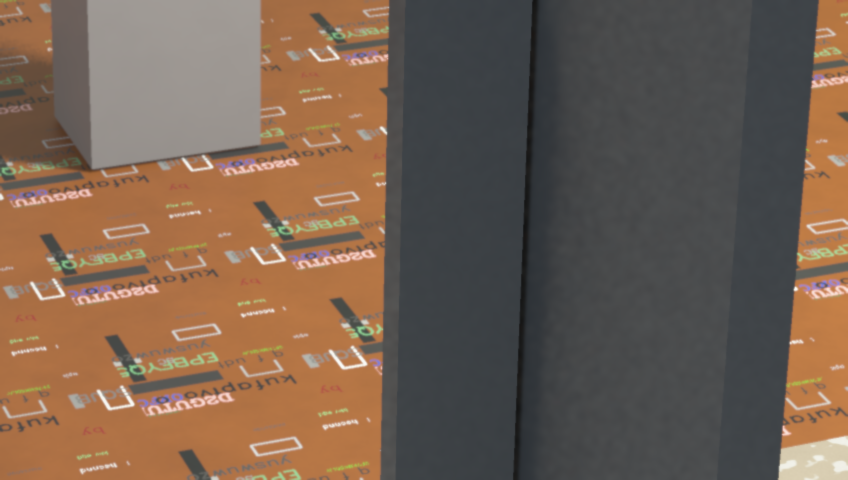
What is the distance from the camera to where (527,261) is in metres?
0.650

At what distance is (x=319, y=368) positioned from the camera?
277.2 centimetres

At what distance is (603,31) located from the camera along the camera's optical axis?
0.519m

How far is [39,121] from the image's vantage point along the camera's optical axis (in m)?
3.221

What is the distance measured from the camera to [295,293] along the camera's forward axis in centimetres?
289.7

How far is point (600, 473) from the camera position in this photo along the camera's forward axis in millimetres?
528

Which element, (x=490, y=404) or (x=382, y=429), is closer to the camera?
(x=490, y=404)

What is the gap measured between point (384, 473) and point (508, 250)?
8.8cm

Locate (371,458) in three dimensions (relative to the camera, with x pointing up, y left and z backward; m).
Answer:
(-0.182, 0.044, -2.636)

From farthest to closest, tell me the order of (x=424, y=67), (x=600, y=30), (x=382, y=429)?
(x=382, y=429), (x=424, y=67), (x=600, y=30)

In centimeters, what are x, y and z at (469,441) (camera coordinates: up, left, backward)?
(-4.2, -1.0, -66.5)

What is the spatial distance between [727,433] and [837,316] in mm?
2502

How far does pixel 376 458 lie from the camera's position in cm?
263.6

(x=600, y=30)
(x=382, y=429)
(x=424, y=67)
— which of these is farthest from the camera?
(x=382, y=429)

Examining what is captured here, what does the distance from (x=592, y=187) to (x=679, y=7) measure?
10.5cm

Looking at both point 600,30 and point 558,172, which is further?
point 558,172

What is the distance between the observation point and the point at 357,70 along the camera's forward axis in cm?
335.5

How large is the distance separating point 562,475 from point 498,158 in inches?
3.09

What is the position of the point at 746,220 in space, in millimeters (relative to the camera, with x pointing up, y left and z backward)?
(2, -40, -388)

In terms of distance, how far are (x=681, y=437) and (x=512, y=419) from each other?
0.229m

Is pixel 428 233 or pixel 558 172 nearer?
pixel 558 172

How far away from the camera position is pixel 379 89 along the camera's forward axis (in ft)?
10.865

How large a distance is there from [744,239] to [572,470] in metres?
0.186
